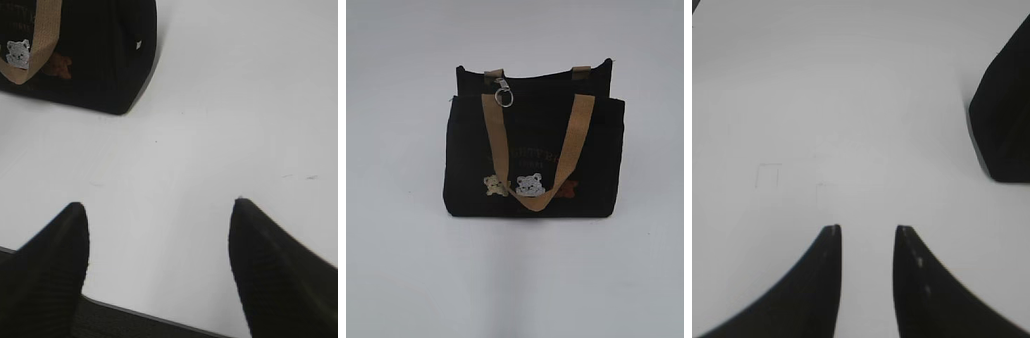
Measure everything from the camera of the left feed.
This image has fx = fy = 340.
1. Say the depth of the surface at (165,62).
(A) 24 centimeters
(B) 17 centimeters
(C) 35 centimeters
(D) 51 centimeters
D
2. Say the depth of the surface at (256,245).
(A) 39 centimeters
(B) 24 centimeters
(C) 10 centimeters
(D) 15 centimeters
C
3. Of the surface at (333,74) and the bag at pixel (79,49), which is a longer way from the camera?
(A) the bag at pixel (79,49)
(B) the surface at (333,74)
B
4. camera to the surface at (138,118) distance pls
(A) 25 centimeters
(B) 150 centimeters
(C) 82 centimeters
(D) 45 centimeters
D
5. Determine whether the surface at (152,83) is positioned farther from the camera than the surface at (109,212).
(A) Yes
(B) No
A
